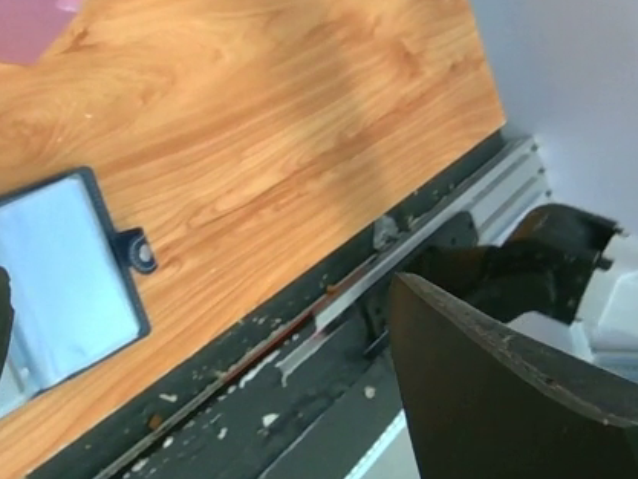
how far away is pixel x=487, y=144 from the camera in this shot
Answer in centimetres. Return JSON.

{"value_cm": 77.1}

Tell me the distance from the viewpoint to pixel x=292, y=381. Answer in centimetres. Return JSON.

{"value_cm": 48.1}

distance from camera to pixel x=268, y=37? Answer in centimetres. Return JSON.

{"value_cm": 49.4}

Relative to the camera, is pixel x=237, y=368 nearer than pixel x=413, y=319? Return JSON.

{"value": false}

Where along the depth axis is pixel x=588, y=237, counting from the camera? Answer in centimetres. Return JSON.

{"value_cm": 52.8}

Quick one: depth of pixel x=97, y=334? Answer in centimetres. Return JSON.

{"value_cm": 34.3}

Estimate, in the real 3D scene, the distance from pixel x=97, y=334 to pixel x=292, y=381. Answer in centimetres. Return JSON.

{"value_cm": 17.6}

